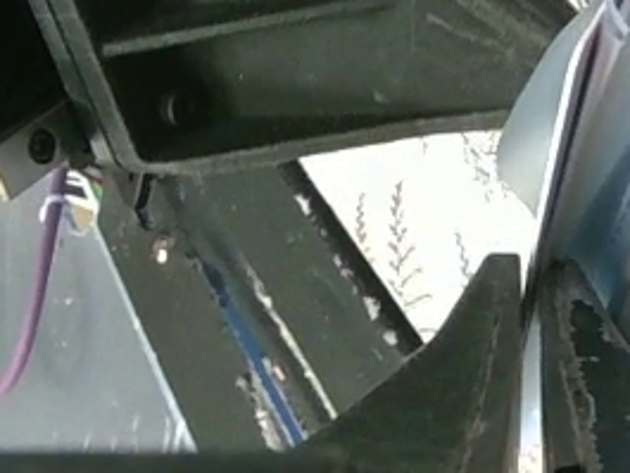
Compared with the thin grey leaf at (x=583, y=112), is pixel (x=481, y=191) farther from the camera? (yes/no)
Yes.
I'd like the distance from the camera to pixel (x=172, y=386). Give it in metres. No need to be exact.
0.42 m.
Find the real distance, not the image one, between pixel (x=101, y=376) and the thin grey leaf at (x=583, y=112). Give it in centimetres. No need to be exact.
41 cm.
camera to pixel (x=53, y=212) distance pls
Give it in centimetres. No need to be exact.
55 cm.
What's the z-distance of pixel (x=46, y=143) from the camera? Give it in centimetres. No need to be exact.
19 cm.
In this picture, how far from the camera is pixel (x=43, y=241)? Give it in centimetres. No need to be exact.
55 cm.
